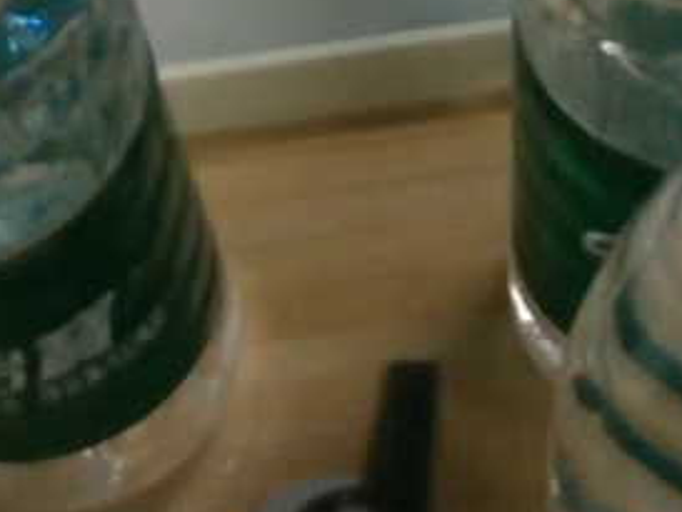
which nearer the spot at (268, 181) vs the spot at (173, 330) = The spot at (173, 330)
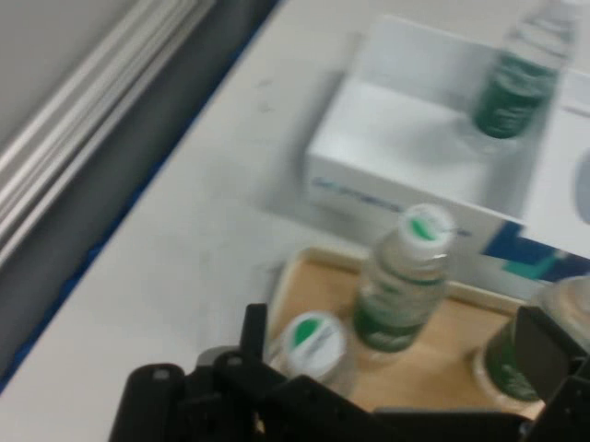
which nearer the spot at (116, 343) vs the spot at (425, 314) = The spot at (425, 314)
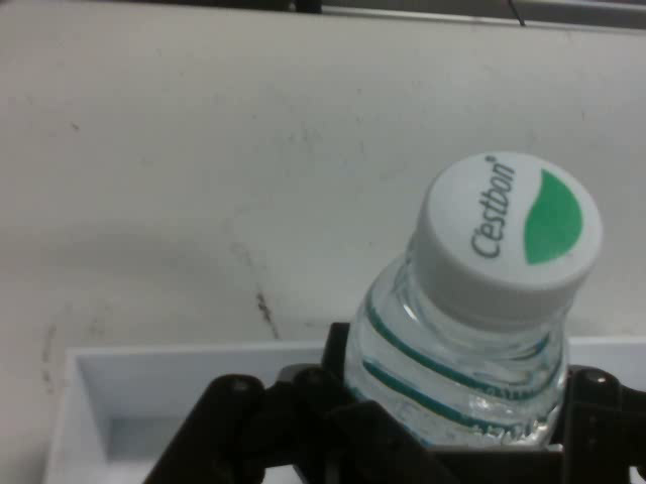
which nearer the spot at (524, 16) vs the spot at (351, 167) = The spot at (351, 167)
